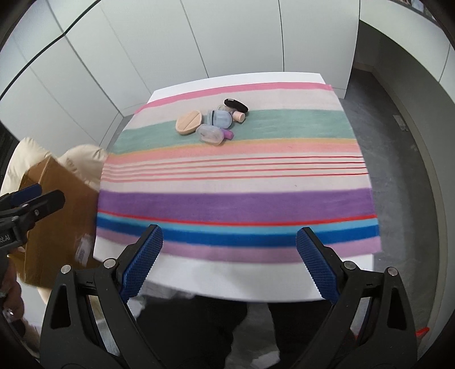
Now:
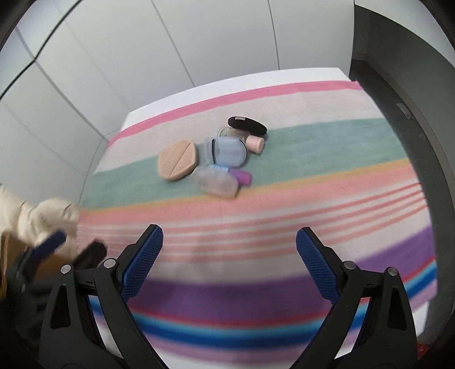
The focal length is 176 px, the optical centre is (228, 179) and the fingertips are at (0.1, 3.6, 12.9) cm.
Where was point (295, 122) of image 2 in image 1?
[269, 107]
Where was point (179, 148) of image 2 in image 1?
[192, 115]
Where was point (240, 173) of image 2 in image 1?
[226, 131]
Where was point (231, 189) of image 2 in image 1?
[219, 138]
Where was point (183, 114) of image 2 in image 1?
[197, 95]
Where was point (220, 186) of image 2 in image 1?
[213, 135]
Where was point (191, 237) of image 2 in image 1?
[191, 166]
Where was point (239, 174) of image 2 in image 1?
[225, 131]
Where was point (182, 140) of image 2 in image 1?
[194, 110]
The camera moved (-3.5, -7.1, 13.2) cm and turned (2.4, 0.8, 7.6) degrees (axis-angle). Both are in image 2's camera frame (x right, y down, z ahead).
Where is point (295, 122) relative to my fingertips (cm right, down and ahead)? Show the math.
Match in image 1: (269, 107)
Lens distortion: too large to triangulate
Depth ≈ 24.1 cm
Right of the camera ≈ 10.1 cm
Down from the camera ≈ -8.6 cm
From the fingertips = (right, down, depth) - fingertips = (10.1, -8.6, 24.1) - (0.1, 3.6, 12.9) = (10.0, -12.2, 11.2) cm
Would the fingertips close on that exact spot? no
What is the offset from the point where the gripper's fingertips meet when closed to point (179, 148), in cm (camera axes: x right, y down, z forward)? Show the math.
Match in image 1: (192, 115)
Lens distortion: too large to triangulate
Depth ≈ 24.9 cm
Right of the camera ≈ -7.2 cm
Down from the camera ≈ -4.5 cm
From the fingertips = (right, down, depth) - fingertips = (-7.2, -4.5, 24.9) - (0.1, 3.6, 12.9) = (-7.3, -8.1, 12.0) cm
Would the fingertips close on that exact spot? no
